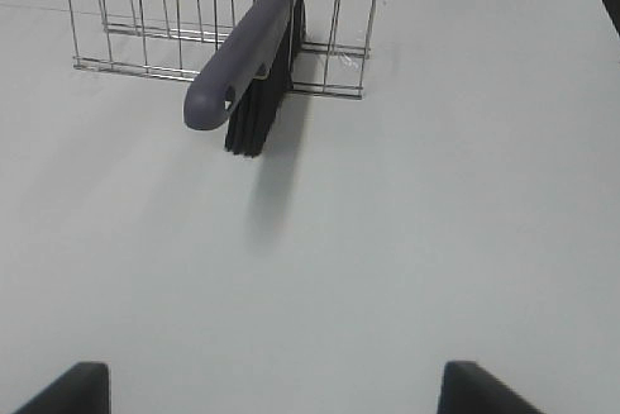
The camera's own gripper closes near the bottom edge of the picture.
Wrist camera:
For this frame, decide whether the end effector is aligned with the brush at pixel <241, 86> to within 0.9 centimeters.
No
how far left-right is the handle at pixel <246, 53> relative to the hand
About 1.2 centimeters to the left.
What is the depth value of the handle at pixel <246, 53>?
Roughly 45.4 centimeters.
